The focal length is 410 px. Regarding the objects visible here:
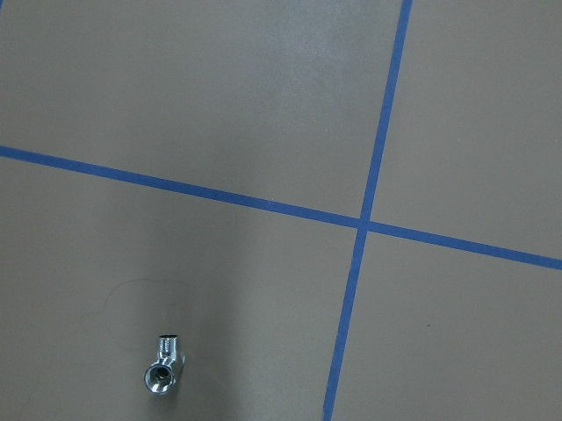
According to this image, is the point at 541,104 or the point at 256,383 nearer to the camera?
the point at 256,383

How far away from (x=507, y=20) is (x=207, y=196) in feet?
1.18

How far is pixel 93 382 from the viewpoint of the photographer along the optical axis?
0.38 metres

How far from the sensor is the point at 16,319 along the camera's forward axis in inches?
15.04

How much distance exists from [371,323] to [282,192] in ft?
0.51

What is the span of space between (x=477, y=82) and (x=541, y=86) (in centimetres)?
6.8

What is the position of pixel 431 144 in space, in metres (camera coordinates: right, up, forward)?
(0.152, 0.065, 0.409)

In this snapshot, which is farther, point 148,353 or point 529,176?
point 529,176

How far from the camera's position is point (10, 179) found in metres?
0.39

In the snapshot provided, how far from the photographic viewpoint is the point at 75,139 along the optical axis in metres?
0.39

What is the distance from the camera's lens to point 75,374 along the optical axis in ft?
1.25

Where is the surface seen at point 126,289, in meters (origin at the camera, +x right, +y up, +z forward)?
(-0.149, -0.078, 0.388)

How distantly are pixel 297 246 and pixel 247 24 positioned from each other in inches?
8.98

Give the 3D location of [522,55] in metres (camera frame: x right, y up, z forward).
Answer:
(0.249, 0.159, 0.418)

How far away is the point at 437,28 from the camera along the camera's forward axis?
0.41 m

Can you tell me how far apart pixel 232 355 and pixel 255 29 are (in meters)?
0.32

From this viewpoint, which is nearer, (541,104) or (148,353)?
(148,353)

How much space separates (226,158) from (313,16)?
6.66 inches

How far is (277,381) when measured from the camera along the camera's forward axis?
1.280ft

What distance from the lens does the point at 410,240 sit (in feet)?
1.32

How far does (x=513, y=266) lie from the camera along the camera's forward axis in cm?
40.7
